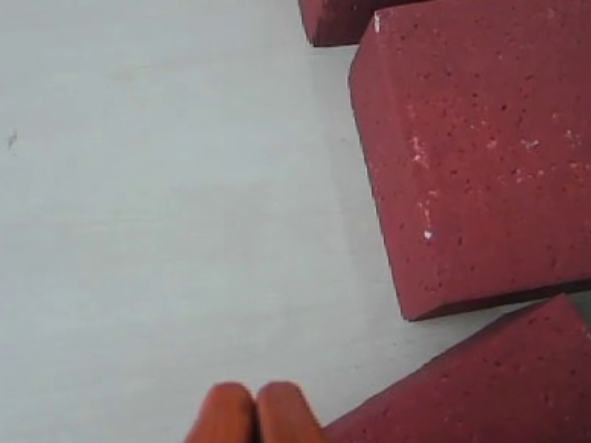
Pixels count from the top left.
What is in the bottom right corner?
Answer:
A dark red brick-like block
Looking at this photo, what's the depth of the surface at (x=111, y=253)? Roughly is fine.
Answer:
301 millimeters
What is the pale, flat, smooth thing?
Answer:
A whitish tabletop or similar surface
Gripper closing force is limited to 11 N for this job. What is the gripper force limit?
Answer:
11 N
Is the surface at (x=28, y=200) more than 410 millimeters from where the picture was taken? Yes or no?
Answer:
no
Depth to the spot at (x=553, y=142), please. Roughly is fine.
Answer:
290 millimeters
How far from the camera would you say the surface at (x=143, y=268) is? Roughly is fine.
Answer:
301 millimeters
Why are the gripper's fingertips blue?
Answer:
They aren't blue; the fingertips are orange-red.
